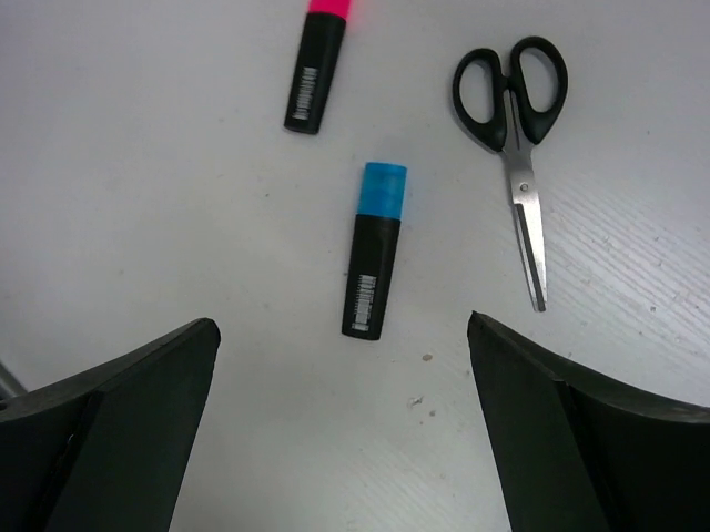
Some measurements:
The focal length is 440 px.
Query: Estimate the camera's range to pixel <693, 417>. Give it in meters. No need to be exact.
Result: roughly 0.06 m
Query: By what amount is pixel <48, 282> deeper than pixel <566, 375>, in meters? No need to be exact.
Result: roughly 0.23 m
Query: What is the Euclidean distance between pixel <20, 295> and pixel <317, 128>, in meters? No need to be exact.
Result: roughly 0.26 m
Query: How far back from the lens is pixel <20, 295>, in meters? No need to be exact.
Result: roughly 0.32 m
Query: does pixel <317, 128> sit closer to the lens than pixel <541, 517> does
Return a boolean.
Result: false
